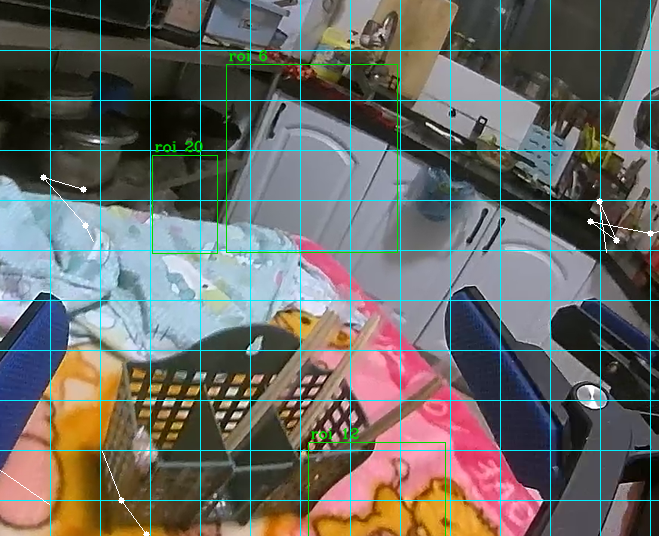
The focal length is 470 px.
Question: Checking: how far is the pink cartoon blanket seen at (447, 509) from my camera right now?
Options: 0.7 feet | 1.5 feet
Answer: 1.5 feet

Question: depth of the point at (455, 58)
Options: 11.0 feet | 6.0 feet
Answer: 6.0 feet

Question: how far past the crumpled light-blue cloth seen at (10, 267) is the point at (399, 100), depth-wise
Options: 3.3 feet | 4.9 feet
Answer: 4.9 feet

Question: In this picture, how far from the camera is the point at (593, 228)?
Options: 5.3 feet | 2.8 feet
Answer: 5.3 feet

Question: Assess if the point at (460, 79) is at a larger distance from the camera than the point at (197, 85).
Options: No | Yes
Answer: Yes

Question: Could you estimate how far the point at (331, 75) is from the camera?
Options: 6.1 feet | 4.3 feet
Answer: 6.1 feet

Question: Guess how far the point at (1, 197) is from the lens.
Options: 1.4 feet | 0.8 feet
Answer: 1.4 feet

